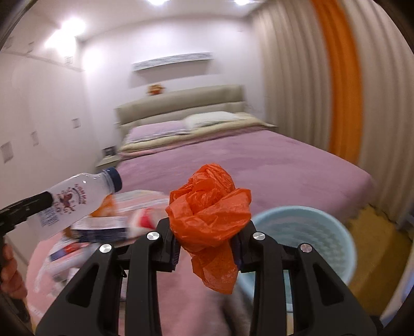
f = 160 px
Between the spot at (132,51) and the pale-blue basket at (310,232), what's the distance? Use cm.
270.7 cm

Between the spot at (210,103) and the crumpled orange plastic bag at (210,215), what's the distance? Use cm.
226.1 cm

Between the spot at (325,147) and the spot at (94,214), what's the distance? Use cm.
201.1 cm

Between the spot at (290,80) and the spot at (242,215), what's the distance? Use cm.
226.7 cm

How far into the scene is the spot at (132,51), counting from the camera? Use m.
1.688 m

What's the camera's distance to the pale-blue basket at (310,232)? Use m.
0.336 m

